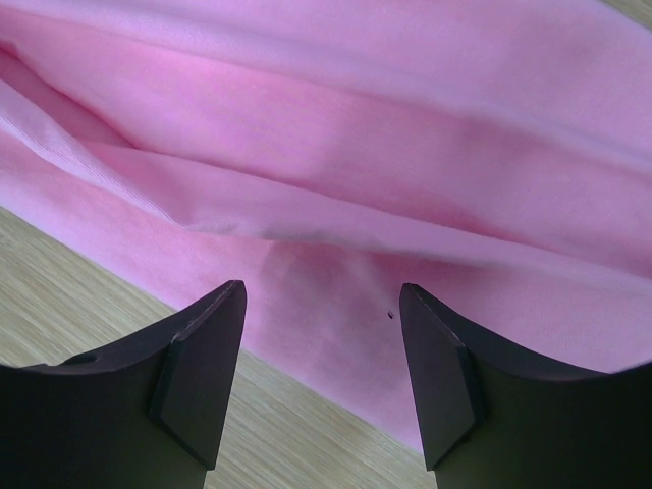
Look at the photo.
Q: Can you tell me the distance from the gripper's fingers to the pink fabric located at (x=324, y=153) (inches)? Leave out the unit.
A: 2.3
